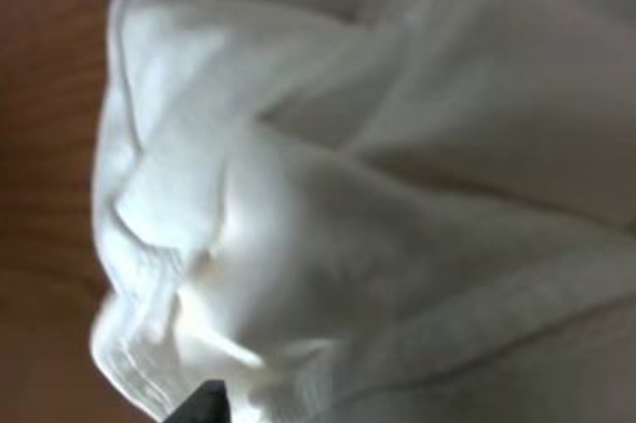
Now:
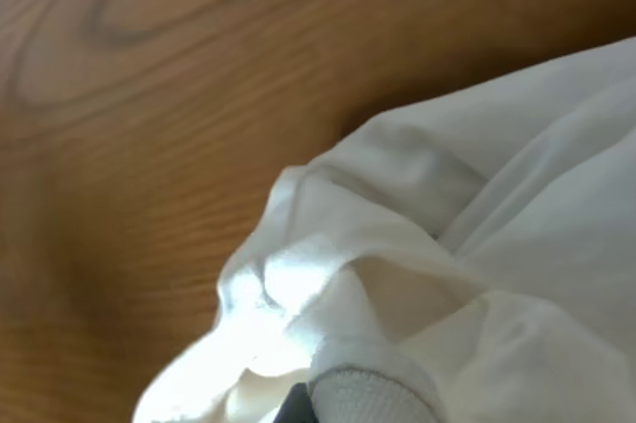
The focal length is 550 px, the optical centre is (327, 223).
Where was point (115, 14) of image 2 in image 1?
out of view
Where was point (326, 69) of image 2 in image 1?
out of view
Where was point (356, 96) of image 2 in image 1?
out of view
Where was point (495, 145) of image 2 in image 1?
out of view
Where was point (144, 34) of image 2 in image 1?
out of view
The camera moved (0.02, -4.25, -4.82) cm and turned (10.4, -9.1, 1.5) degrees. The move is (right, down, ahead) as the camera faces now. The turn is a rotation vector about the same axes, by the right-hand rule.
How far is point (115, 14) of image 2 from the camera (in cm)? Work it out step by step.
Match in image 1: out of view, so can't triangulate
Estimated depth ≈ 29.4 cm
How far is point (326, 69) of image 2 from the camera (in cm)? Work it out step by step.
Match in image 1: out of view, so can't triangulate
Estimated depth ≈ 21.0 cm
